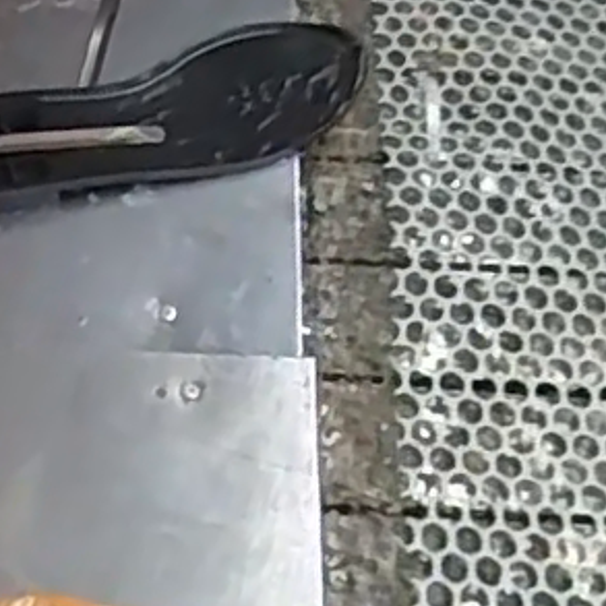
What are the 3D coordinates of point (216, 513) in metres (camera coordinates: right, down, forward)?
(-0.037, 0.089, 0.497)

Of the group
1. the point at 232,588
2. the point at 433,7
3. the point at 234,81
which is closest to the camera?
the point at 232,588

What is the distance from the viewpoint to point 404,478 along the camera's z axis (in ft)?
1.775

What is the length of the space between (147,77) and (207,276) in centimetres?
12.5

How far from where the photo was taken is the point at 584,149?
653 mm

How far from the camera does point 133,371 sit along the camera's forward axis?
0.529m

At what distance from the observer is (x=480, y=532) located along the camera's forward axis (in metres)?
0.530

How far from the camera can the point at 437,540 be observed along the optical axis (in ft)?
1.713

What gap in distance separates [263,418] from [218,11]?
255 millimetres

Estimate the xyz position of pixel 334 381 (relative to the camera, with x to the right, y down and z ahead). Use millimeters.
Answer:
(15, 37, 562)

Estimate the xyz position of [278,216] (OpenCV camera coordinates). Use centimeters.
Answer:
(-1.3, -4.4, 58.0)

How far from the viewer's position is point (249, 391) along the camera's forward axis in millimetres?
531

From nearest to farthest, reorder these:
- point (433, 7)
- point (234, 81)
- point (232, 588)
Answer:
point (232, 588) → point (234, 81) → point (433, 7)

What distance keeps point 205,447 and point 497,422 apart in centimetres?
14.5

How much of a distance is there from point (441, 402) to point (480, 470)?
0.038 metres

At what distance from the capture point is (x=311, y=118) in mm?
618

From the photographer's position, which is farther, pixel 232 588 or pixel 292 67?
pixel 292 67

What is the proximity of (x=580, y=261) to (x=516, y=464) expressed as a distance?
0.124 meters

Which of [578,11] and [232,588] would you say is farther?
[578,11]

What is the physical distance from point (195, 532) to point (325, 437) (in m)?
0.085

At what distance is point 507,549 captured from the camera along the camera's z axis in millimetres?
527

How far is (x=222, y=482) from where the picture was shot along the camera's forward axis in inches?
19.90
